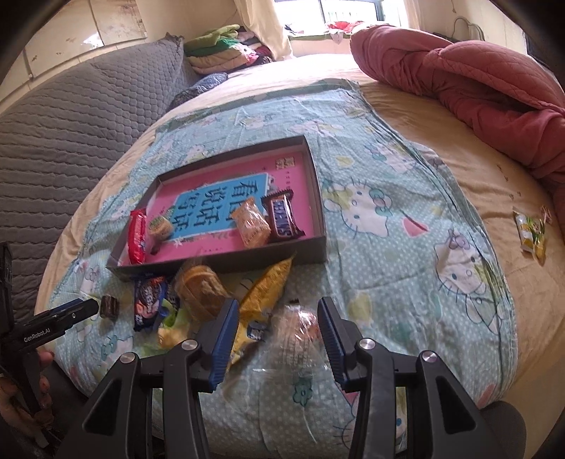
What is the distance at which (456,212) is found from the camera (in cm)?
21.1

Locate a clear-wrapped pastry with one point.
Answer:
[296, 328]

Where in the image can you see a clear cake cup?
(201, 286)

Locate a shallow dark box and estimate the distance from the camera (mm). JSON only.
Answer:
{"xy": [219, 264], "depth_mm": 216}

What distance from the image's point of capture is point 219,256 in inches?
8.03

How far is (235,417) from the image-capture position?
0.138 meters

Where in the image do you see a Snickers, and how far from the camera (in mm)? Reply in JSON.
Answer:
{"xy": [282, 219], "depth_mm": 228}

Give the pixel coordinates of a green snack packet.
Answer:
(534,229)

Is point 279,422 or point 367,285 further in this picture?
point 367,285

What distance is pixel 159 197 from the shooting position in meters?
0.366

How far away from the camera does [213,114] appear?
60.4 cm

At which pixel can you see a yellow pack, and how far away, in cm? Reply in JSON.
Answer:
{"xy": [265, 297], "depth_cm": 17.9}

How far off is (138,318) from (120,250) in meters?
0.142

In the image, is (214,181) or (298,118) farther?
(298,118)

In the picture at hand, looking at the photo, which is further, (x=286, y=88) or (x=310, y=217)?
(x=286, y=88)

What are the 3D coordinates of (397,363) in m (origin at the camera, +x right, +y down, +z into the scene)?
(0.046, 0.046, 0.067)

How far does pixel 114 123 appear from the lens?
2.061 ft

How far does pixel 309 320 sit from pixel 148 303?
0.178m

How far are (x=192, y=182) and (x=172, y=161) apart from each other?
17.8 centimetres

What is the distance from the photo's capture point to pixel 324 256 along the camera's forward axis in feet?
0.685

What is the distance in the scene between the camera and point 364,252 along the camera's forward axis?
205 mm

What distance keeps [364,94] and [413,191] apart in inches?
17.87

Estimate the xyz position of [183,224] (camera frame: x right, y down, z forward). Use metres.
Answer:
(-0.143, -0.034, 0.296)
